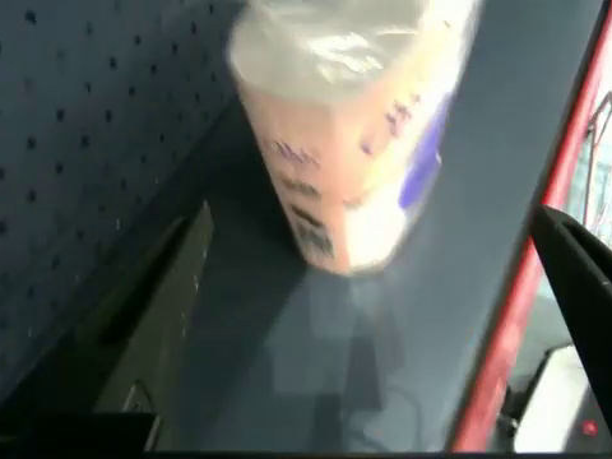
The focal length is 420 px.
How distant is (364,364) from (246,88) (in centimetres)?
20.5

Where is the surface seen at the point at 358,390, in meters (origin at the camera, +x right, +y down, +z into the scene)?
(0.036, 0.111, 0.284)

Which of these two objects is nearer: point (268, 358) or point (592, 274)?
point (592, 274)

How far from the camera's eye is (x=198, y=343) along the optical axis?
325 mm

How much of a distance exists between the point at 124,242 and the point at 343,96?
28.3 cm

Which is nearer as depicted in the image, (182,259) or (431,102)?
(182,259)

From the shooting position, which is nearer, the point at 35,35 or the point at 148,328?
the point at 148,328

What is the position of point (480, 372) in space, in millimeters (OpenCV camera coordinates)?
(118, 98, 274)

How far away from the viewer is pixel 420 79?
0.174 meters

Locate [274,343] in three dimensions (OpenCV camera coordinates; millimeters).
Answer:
(-23, 84, 312)

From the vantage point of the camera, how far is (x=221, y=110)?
410 mm

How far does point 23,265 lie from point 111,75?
0.497 feet

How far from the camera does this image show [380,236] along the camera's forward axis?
26.8 cm

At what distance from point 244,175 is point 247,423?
0.662 feet

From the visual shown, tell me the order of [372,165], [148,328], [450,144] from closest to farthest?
[148,328], [372,165], [450,144]

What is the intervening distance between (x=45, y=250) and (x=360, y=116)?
0.278m

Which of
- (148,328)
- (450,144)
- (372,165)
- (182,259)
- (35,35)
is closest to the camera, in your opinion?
(148,328)

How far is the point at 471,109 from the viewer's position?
36.8cm

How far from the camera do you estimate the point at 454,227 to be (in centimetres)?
31.8

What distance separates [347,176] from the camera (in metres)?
0.194

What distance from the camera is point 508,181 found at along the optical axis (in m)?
0.326

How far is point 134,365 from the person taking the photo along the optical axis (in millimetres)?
82

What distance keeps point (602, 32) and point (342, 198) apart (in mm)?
368
